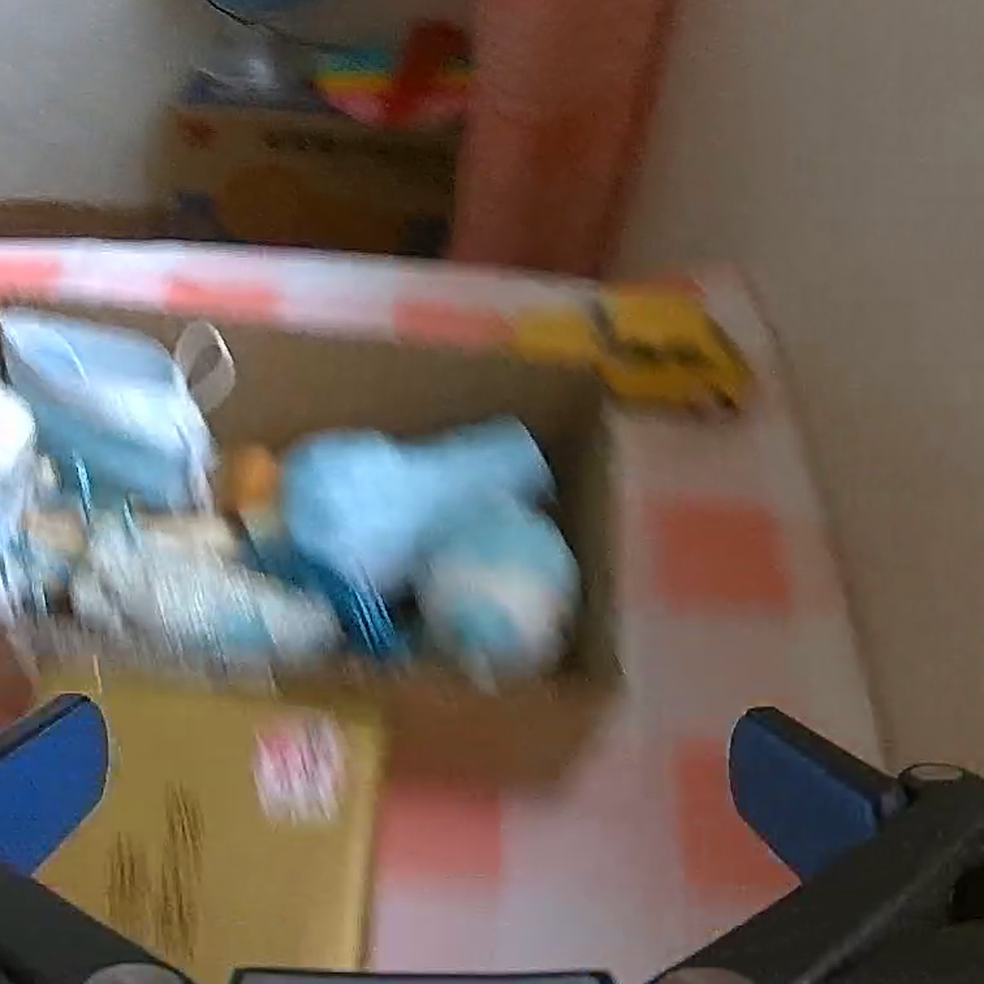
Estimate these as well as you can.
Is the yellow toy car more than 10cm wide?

Nope

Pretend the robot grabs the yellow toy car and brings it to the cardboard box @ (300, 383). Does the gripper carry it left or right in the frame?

Left

